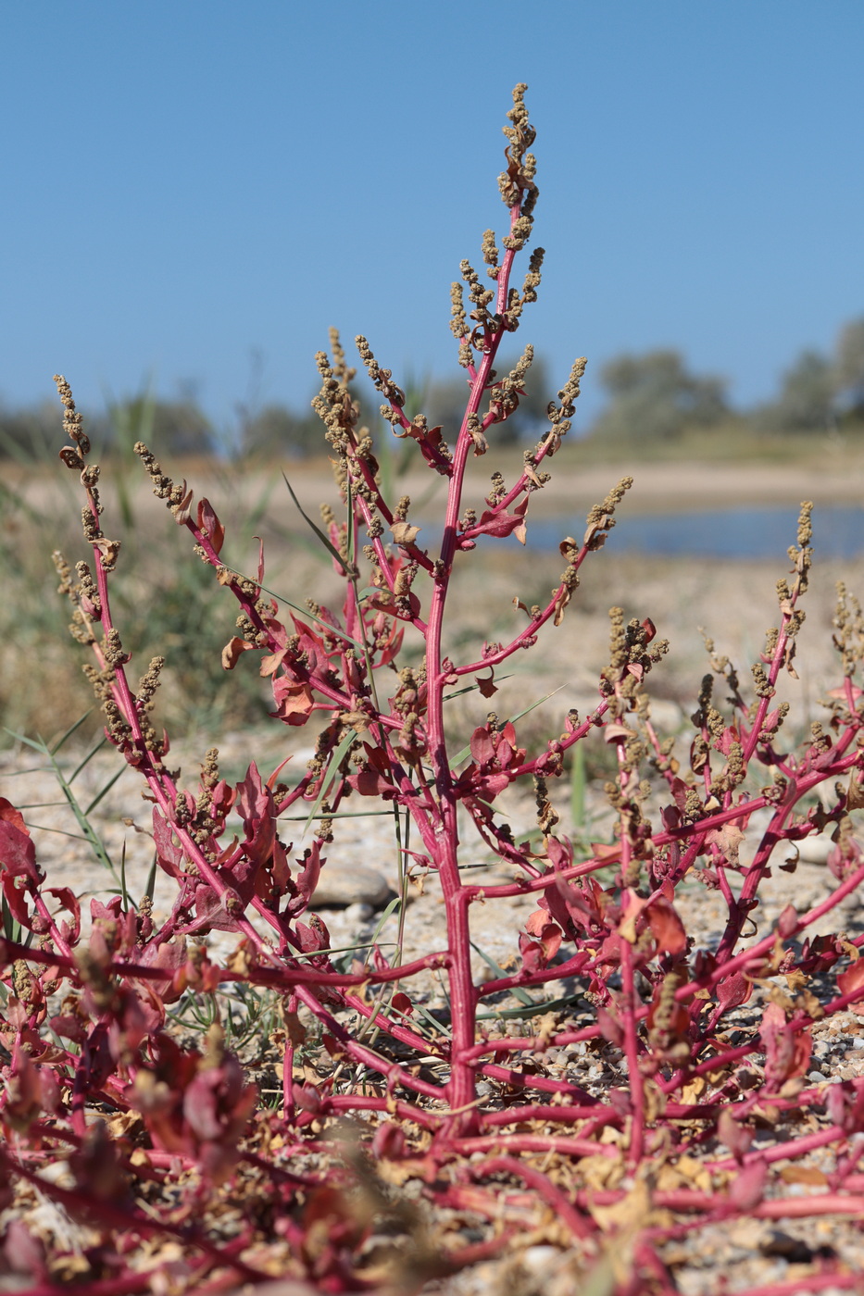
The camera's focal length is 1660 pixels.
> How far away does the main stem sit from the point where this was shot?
Around 41.0 cm
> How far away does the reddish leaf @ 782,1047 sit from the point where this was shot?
Around 37.3 cm
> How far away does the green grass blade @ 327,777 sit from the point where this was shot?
Around 41.8 cm
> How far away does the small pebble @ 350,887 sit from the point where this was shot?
Around 60.9 cm
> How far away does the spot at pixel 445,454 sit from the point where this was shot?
Around 42.5 cm
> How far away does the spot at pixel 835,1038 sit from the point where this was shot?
Around 47.8 cm
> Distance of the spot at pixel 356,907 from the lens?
Around 61.5 cm
